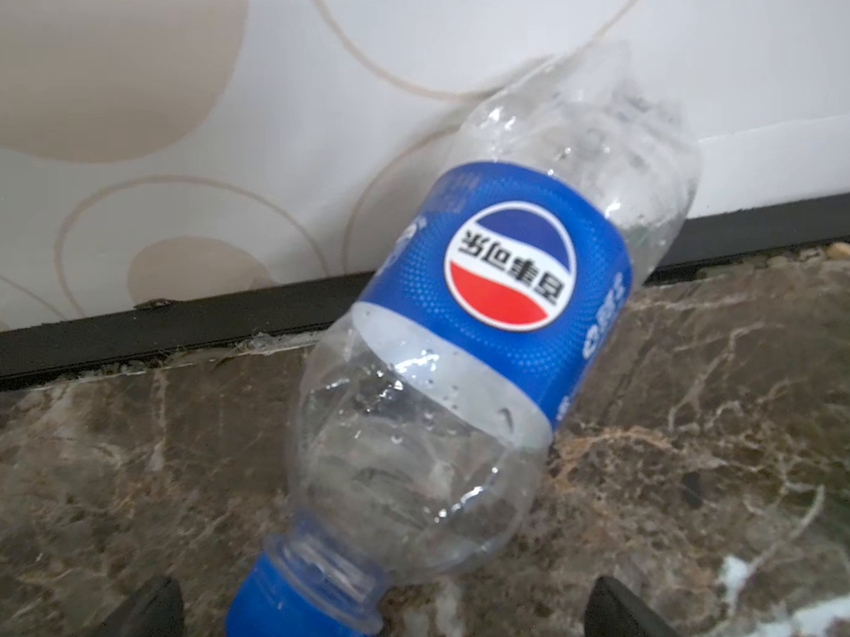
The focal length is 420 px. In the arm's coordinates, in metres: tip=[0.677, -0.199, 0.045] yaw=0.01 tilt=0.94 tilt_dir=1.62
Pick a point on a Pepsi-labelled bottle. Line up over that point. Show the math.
Pepsi-labelled bottle: at (444, 377)
Going straight down, the gripper lands at: (379, 605)
Offset right in the picture ≈ 0.014 m
Offset up in the picture ≈ 0.038 m
Picture right, in the arm's axes = (cos(yaw), sin(yaw)) = (cos(0.01), sin(0.01)) = (1.000, 0.010)
Picture up, in the arm's axes = (-sin(yaw), cos(yaw)) = (-0.010, 1.000)
Move = offset right · picture right + offset up · picture up = 0.014 · (1.000, 0.010) + 0.038 · (-0.010, 1.000) = (0.014, 0.038) m
New position = tip + move = (0.677, -0.199) + (0.014, 0.038) = (0.691, -0.161) m
Distance to move = √(0.014² + 0.038²) = 0.040 m
Lined up already (within 0.02 m)? 0.040 ≥ 0.02, so no
